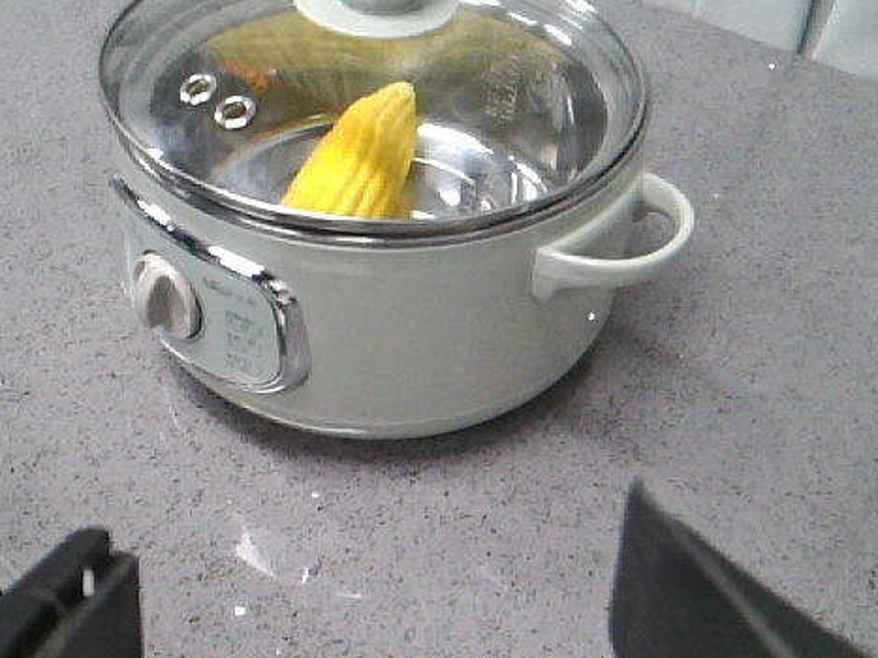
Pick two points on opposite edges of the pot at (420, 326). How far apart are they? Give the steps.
Actual size ≈ 23.9 cm
Edges: (122, 266), (645, 91)
Size in the image = sqrt((645 - 122)^2 + (266 - 91)^2) = 552 px
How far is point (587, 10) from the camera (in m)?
0.452
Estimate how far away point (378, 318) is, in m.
0.357
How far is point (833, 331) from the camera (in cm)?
49.1
